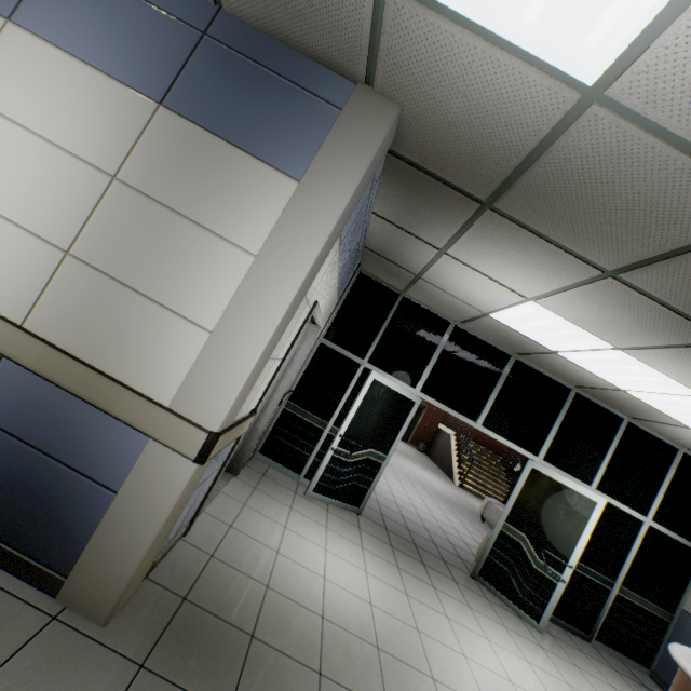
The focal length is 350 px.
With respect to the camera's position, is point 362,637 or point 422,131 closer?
point 422,131

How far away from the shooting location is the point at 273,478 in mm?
4777

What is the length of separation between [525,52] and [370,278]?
3.98 meters

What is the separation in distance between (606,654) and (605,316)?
17.9 feet

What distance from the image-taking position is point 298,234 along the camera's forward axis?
196 centimetres

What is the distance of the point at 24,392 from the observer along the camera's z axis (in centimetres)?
189

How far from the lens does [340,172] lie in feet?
6.51

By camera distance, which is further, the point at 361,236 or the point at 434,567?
the point at 434,567

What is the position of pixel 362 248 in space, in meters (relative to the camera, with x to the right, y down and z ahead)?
(0.22, -1.24, 4.45)

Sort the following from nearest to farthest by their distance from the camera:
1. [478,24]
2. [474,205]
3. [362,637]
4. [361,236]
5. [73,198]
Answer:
[478,24]
[73,198]
[474,205]
[362,637]
[361,236]

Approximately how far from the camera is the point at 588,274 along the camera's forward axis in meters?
2.57

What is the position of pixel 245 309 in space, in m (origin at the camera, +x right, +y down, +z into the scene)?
(-0.56, -0.20, 1.92)

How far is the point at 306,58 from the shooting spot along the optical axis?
2039 mm

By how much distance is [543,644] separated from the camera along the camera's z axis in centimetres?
434

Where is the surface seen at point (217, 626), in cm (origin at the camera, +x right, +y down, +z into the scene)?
(-80, 176, 217)

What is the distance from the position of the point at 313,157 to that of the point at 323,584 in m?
3.45

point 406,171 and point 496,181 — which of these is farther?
point 406,171

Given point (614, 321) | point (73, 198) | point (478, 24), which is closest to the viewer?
point (478, 24)

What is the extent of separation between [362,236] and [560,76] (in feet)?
7.96

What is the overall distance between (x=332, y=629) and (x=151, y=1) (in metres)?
4.38

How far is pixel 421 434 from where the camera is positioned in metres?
18.3

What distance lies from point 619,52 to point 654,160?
21.4 inches

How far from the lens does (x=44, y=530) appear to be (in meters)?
1.85
